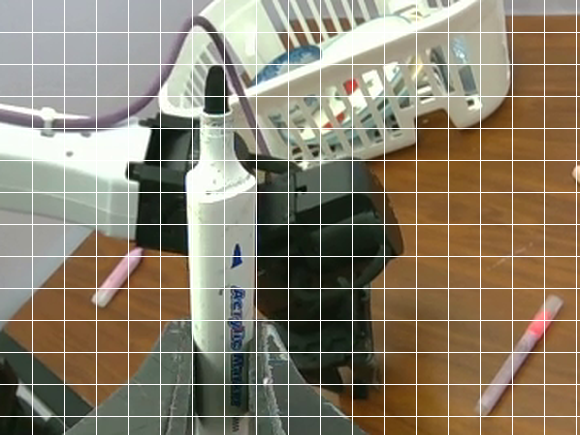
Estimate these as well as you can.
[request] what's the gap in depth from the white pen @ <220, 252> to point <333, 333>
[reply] 36.5 centimeters.
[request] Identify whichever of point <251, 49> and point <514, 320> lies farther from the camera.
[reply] Point <251, 49>.
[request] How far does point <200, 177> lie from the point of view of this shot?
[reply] 11.2 centimeters.
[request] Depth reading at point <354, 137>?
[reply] 75.3 centimeters.
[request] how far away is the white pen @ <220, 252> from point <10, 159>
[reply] 28.6 centimeters.
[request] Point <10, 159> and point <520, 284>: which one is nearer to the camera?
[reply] Point <10, 159>.
